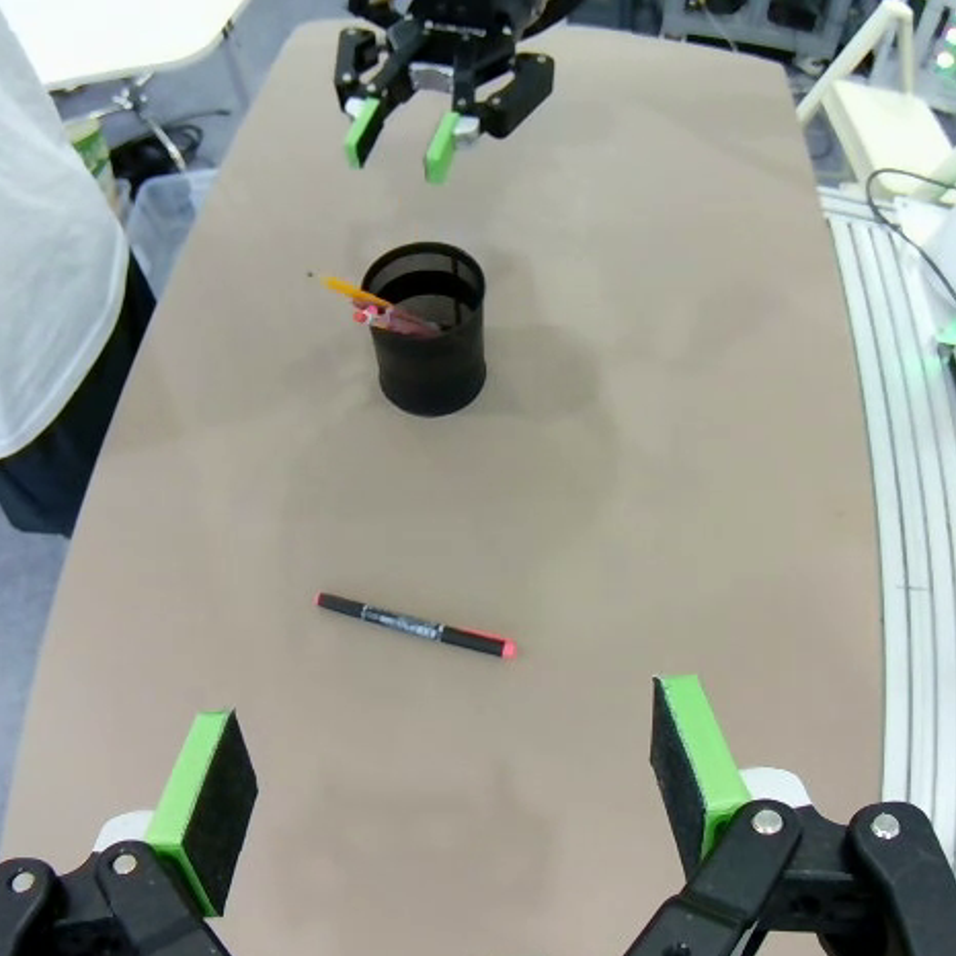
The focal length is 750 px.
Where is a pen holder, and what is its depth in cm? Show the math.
Pixel: (431, 376)
Endpoints: (416, 245), (447, 412)
Apparent size = sqrt((447 - 416)^2 + (412 - 245)^2) = 170 px
True size ≈ 12.4 cm
Depth = focal length * true size / apparent size = 750 * 12.4 / 170 = 54.7 cm
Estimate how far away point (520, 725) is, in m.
0.459
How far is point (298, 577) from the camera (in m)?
0.508
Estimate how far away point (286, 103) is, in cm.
71.7
